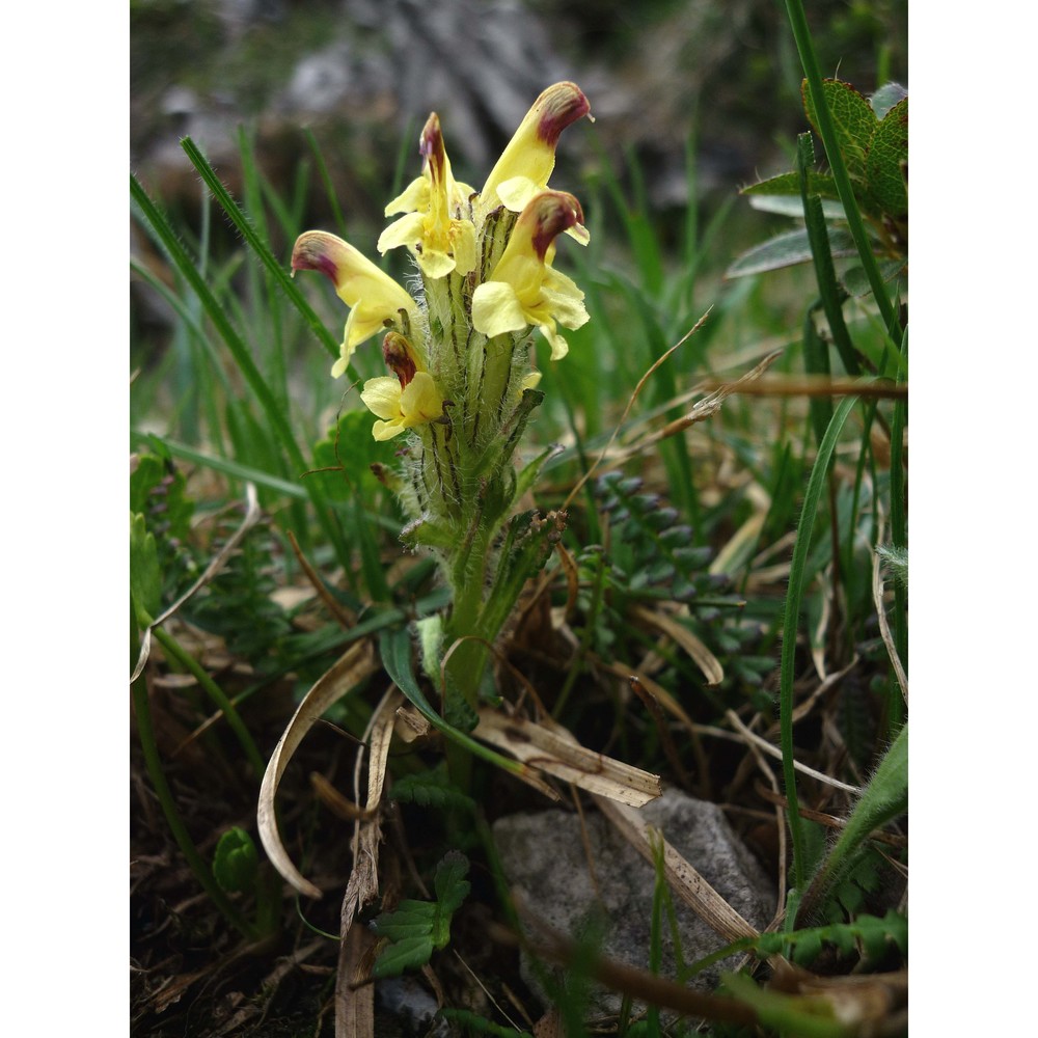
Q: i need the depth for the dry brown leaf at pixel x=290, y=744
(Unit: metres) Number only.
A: 0.228
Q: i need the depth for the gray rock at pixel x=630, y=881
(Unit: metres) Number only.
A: 0.231
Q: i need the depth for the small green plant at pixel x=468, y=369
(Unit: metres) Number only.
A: 0.216
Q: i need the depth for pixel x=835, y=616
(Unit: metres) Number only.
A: 0.259
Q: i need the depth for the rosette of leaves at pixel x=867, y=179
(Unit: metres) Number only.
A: 0.239
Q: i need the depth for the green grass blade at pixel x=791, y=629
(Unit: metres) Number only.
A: 0.212
